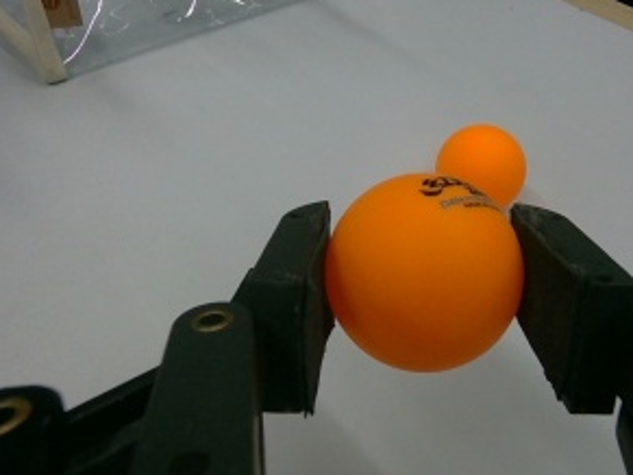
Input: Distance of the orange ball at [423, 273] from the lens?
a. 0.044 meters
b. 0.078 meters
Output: b. 0.078 meters
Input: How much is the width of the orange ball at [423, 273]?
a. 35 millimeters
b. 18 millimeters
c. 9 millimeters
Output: a. 35 millimeters
